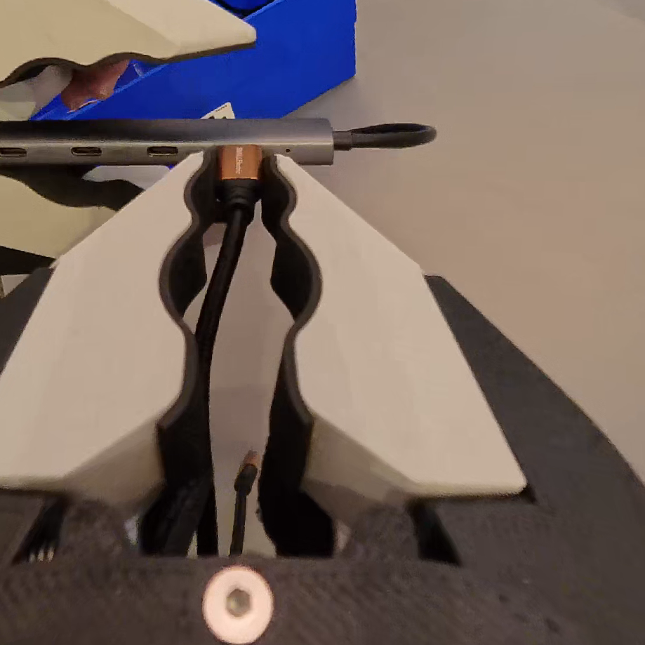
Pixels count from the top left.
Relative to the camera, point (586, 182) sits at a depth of 36 centimetres.
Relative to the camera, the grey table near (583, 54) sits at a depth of 42 centimetres.
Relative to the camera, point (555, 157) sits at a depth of 38 centimetres.
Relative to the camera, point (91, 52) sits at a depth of 13 centimetres.
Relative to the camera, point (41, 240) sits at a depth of 16 centimetres.
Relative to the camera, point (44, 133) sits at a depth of 14 centimetres.
